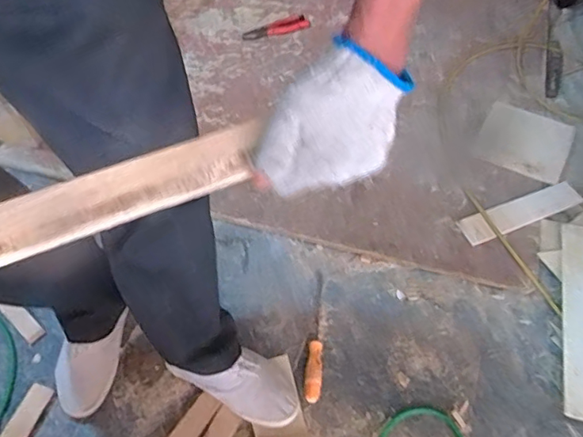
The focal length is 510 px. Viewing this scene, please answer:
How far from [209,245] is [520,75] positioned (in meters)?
0.943

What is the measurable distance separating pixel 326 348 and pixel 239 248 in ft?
0.870

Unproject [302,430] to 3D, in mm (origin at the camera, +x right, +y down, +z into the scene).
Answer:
(17, 334, 801)

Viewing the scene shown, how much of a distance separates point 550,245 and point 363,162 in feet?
2.298

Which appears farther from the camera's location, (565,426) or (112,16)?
(565,426)

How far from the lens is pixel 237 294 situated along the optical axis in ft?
3.136

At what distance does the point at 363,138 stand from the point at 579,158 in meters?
0.873

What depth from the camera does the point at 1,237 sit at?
0.351 meters

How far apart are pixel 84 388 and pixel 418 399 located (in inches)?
21.37

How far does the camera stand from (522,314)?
0.894 m

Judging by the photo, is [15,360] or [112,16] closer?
[112,16]

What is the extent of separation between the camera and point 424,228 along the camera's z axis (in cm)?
99.9

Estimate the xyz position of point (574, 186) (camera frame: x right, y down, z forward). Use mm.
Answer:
(592, -67, 1050)

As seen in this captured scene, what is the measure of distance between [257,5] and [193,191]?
1.244m

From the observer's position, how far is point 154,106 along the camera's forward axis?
1.729 ft

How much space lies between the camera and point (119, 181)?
377 millimetres

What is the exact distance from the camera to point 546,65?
1218 millimetres

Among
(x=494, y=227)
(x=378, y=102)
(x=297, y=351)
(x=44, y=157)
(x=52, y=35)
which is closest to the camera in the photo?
(x=378, y=102)

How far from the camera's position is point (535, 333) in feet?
2.853

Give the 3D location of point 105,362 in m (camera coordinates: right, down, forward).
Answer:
(-0.300, 0.232, 0.830)

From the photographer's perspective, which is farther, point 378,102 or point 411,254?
point 411,254

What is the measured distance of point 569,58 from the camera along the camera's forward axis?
1247 mm

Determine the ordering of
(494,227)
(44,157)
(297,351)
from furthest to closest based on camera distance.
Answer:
(44,157) > (494,227) > (297,351)
